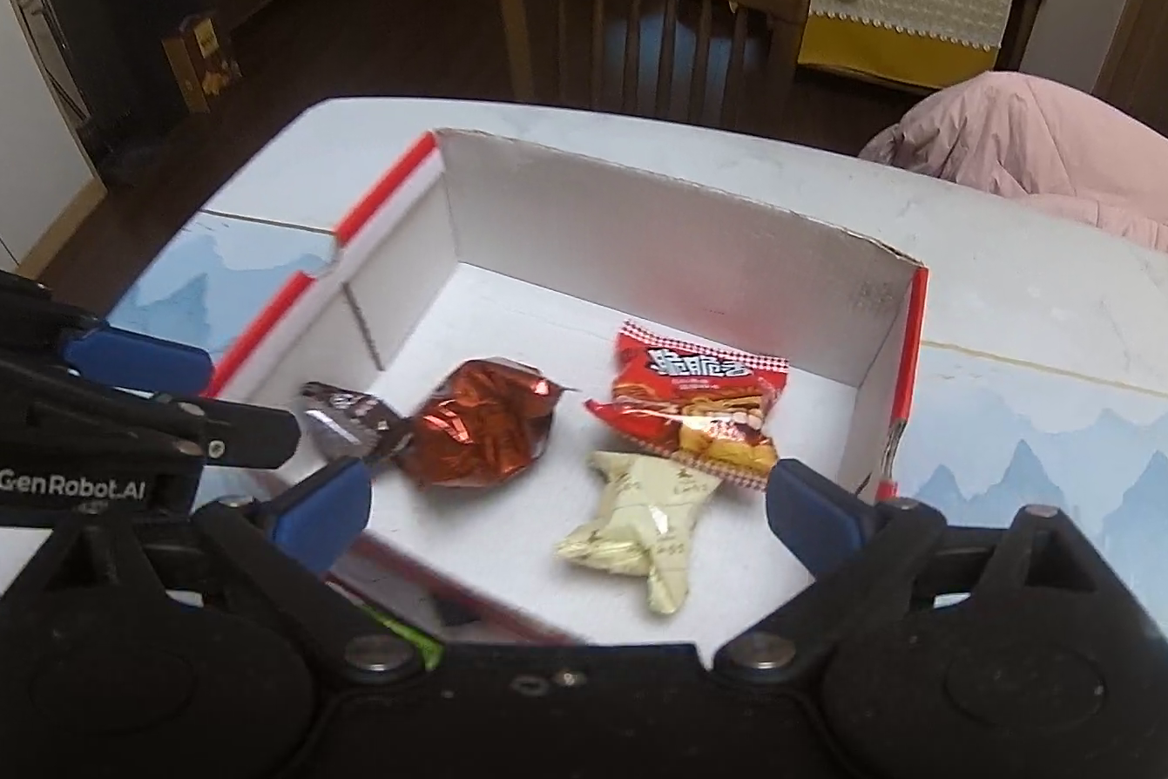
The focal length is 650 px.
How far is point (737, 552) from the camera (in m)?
0.302
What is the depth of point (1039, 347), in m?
0.371
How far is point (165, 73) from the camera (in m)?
1.849
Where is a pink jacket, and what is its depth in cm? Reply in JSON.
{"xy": [1037, 143], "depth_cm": 56.2}
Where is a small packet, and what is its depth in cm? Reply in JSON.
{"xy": [640, 532], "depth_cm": 26.6}
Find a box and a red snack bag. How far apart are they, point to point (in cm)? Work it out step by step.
Box: pixel (486, 245), depth: about 40.9 cm
Red snack bag: pixel (694, 403), depth: about 30.4 cm
Offset in the image plane: about 14.2 cm
Depth offset = 40.9 - 30.4 = 10.5 cm
Straight-line distance = sqrt(offset in the image plane^2 + depth offset^2) = sqrt(14.2^2 + 10.5^2) = 17.7 cm
